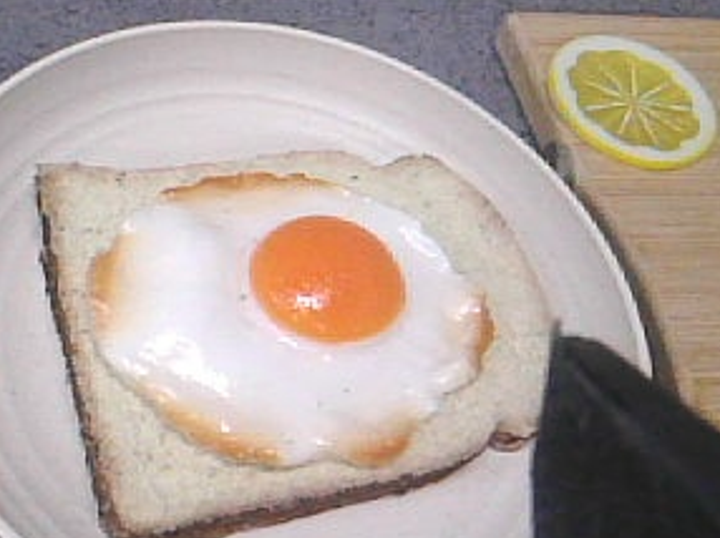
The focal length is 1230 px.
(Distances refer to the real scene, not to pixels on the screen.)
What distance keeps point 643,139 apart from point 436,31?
0.278ft

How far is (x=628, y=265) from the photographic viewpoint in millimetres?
385

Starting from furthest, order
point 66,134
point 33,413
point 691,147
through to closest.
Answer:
point 691,147
point 66,134
point 33,413

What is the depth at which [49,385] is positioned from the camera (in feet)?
1.034

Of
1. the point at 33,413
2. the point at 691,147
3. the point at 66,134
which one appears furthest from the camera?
the point at 691,147

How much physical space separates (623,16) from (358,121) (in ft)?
0.421

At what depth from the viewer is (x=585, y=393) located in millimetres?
104

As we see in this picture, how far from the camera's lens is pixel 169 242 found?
321 millimetres

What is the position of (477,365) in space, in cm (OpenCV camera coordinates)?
(3.1, 2.5, 33.6)

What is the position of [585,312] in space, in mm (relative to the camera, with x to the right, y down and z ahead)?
(64, 12, 361)

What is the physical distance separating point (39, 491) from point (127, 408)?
0.028 m

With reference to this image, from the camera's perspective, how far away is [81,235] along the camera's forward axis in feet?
1.065

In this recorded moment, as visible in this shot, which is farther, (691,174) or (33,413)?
(691,174)

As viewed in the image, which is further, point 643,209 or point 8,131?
point 643,209

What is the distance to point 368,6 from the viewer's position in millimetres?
447

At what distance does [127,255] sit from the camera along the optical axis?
315 millimetres

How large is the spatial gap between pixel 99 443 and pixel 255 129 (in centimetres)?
12.7

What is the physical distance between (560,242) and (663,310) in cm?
3.6

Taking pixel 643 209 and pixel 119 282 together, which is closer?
pixel 119 282

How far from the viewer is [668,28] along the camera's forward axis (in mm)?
465

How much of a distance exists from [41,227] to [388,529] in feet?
0.407

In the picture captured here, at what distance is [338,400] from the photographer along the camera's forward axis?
1.027 feet

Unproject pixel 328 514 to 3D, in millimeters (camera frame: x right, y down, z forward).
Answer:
(-8, 61, 318)
